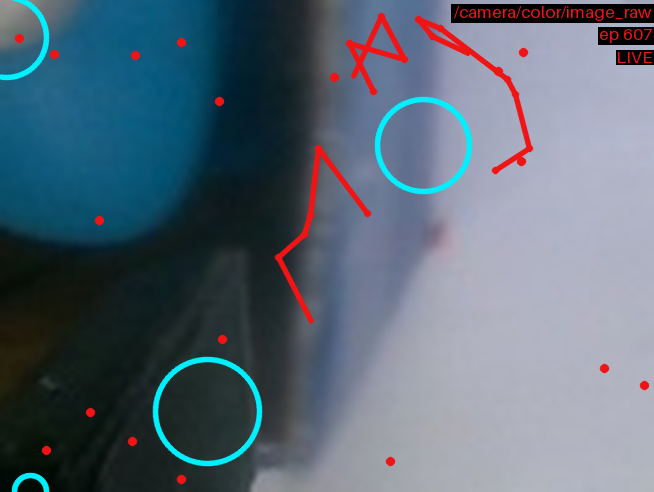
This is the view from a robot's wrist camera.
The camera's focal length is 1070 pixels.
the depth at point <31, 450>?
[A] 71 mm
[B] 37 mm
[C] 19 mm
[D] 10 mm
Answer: A
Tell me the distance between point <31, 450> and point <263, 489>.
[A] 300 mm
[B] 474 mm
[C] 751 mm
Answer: A
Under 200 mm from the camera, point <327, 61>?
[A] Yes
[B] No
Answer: A
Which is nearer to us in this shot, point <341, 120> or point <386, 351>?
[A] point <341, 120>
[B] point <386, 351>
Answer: A
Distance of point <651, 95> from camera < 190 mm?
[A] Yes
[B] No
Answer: B
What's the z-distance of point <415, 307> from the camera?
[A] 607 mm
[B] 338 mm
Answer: B
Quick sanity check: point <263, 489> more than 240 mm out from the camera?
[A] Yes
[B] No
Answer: A
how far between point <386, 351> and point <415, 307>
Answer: 18 mm.
